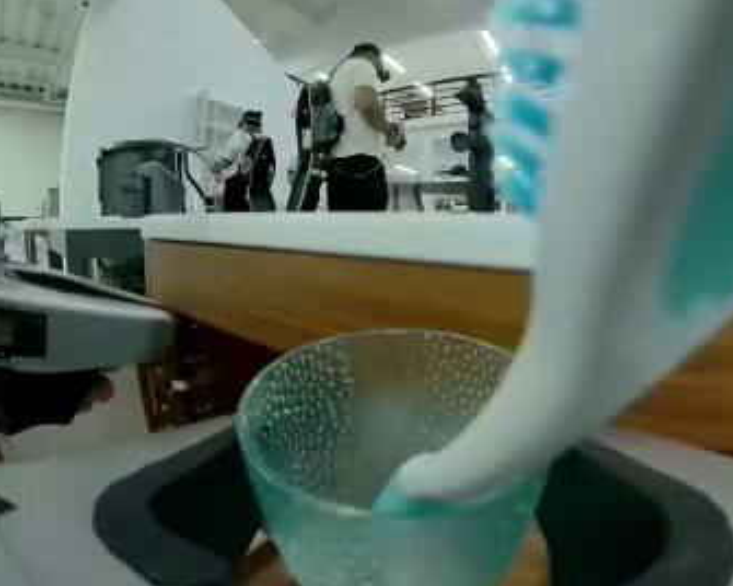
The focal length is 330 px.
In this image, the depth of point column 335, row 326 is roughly 0.20 m.
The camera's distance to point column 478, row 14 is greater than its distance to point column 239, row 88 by 1.46 m.
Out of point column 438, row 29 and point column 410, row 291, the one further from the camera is point column 438, row 29.
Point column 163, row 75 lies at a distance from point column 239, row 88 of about 1.01 m.
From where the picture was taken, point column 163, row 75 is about 2.60 m away.
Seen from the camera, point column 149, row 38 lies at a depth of 2.35 m.
